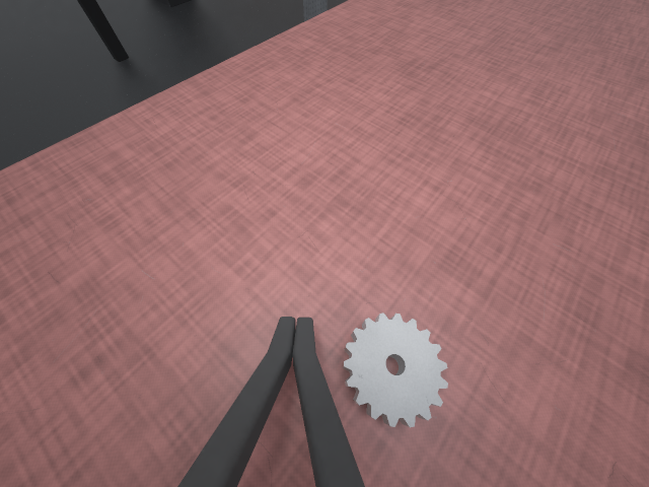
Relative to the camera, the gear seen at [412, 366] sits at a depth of 10.7 cm.
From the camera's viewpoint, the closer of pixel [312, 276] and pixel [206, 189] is pixel [312, 276].
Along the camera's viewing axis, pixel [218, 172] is 17.2 cm out.
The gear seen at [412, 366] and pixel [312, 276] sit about 6.3 cm from each other.
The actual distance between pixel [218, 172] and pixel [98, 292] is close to 9.5 cm.
